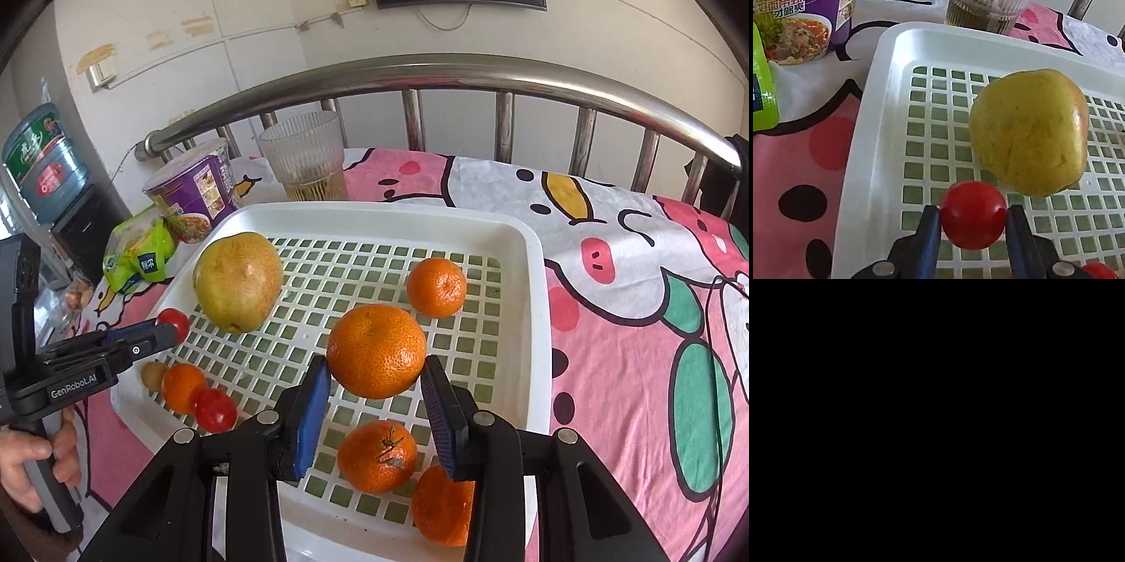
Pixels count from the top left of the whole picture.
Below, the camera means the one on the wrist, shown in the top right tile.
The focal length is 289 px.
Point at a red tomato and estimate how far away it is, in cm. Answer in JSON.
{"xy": [973, 209], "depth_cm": 11.6}
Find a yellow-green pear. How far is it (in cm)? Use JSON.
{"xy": [1030, 131], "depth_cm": 13.5}
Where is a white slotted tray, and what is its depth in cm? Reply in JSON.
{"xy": [882, 79], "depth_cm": 17.1}
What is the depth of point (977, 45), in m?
0.23
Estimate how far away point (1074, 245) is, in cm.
16.2
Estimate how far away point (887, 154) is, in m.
0.16
